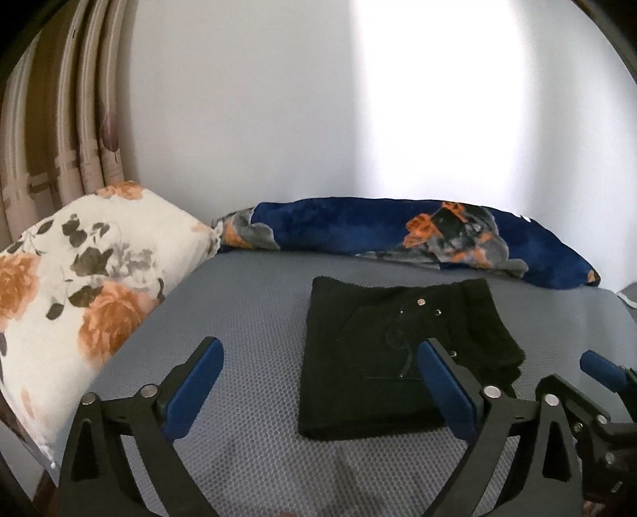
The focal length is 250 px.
measured distance the grey mattress at <247, 318> to the folded black pants at <402, 358> (cm) = 22.4
measured distance the spot at <202, 255> to the spot at <138, 114> (cm) = 56.8
measured distance the spot at <402, 348> to the spot at <395, 271> (cm) = 21.1
measured distance the spot at <438, 378> to the spot at <453, 287> (cm) = 25.5
farthest of the grey mattress at <247, 318> and the spot at <438, 378> = grey mattress at <247, 318>
viewer distance to the folded black pants at <402, 358> (cm) = 24.1
